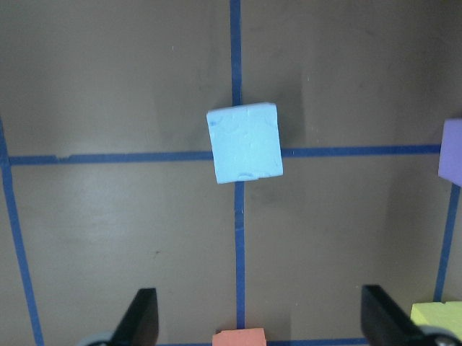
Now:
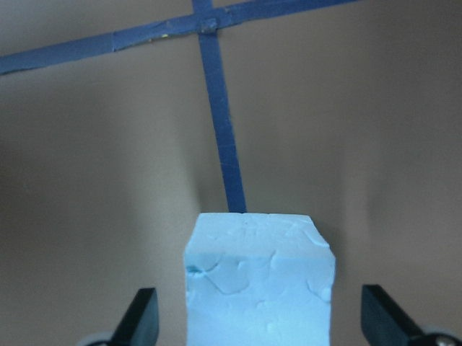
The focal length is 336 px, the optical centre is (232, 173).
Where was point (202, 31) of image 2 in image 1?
out of view
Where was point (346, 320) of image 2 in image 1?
[43, 100]
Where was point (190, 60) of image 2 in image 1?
out of view
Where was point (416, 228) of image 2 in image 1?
[81, 46]
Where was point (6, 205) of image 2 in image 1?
out of view
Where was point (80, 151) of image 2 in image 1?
out of view
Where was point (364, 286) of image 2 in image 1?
on the gripper
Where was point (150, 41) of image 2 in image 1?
out of view
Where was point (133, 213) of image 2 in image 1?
out of view
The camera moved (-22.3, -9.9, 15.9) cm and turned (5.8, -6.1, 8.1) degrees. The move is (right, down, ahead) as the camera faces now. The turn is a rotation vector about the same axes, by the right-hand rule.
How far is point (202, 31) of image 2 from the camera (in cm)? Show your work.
In image 1: out of view, so can't triangulate
Depth by eye ≈ 17.0 cm
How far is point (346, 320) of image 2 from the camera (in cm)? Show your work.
In image 1: (43, 100)
Lens distortion: small
Without the rotation = (43, 100) rotated by (-5.8, 6.1, -8.1) degrees = (84, 161)
Disparity in x = 84 − 346 = -262 px
Pixels from centre = 84 − 232 = -148 px
Depth = (focal length × move right − pixels from centre × move ahead) / disparity = (336 × (-22.3) − (-148) × 15.9) / (-262) = (-7492.8 − (-2353.2)) / (-262) = -5139.6 / (-262) = 19.6 cm
